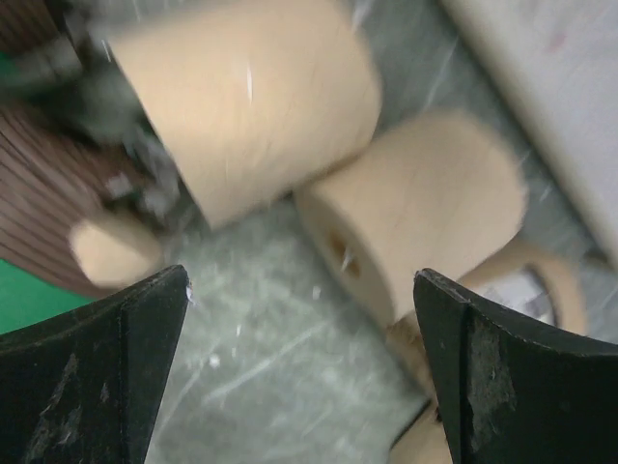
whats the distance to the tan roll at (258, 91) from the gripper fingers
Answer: roughly 9 cm
